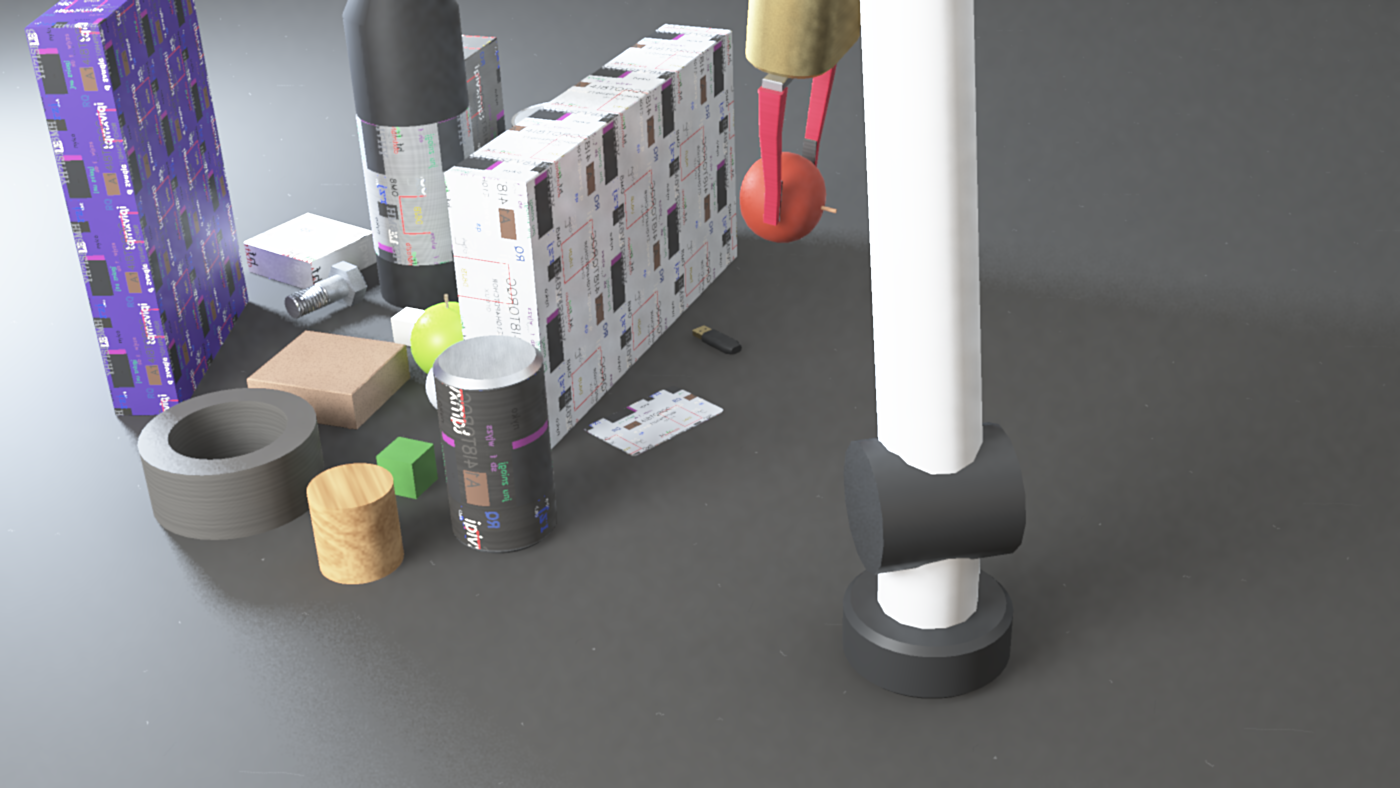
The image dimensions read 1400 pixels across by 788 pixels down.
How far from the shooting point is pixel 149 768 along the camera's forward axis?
2.783 feet

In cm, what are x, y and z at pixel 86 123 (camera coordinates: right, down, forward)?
(-40.2, -17.7, 107.3)

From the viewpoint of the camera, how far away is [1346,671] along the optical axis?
0.886 meters

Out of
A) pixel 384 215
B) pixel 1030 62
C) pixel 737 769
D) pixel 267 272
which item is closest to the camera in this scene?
pixel 737 769

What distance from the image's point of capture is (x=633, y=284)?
1201 mm

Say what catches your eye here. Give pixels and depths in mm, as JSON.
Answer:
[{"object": "can", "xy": [496, 442], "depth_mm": 968}]

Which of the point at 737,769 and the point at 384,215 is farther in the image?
the point at 384,215

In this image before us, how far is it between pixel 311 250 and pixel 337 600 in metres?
0.470

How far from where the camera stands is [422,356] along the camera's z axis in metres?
1.186

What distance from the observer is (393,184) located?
1269 millimetres

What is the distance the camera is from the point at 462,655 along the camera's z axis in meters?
0.923

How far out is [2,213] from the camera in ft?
5.027

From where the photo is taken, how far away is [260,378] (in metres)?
1.162

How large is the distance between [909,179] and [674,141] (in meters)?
0.463

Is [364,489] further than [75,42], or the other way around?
[75,42]

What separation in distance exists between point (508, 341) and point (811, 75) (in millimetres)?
244

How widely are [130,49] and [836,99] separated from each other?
2.747 ft

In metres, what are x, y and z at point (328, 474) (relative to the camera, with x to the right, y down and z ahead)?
(-0.226, 0.049, 0.996)
